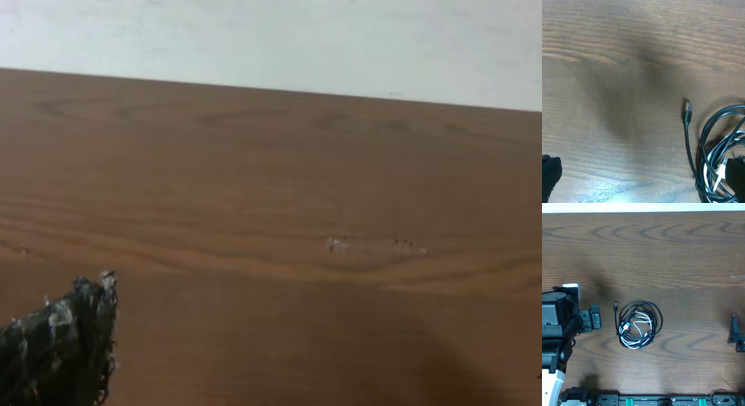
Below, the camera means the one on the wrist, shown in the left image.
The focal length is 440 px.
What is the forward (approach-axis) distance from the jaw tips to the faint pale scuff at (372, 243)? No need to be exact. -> 23 centimeters
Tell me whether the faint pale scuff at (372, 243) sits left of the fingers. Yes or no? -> no
